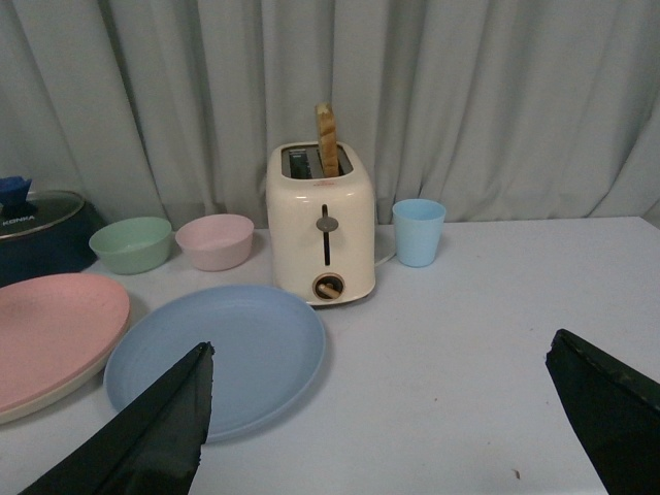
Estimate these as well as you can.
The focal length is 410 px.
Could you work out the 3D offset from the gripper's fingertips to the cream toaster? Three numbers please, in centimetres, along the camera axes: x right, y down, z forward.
(-1.7, -6.3, 36.5)
